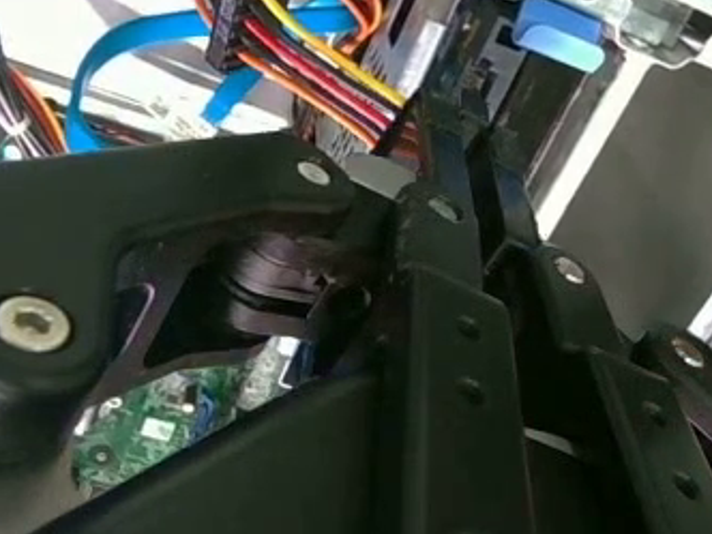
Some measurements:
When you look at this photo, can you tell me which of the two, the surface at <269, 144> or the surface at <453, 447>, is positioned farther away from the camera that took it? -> the surface at <269, 144>
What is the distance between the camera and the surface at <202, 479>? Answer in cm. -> 7.3 centimeters
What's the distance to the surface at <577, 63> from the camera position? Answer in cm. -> 15.5 centimeters
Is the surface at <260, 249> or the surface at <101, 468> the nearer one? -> the surface at <260, 249>
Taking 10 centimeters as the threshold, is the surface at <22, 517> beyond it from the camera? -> no
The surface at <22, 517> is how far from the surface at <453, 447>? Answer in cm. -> 3.6 centimeters
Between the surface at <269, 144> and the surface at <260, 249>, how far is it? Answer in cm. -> 1.5 centimeters
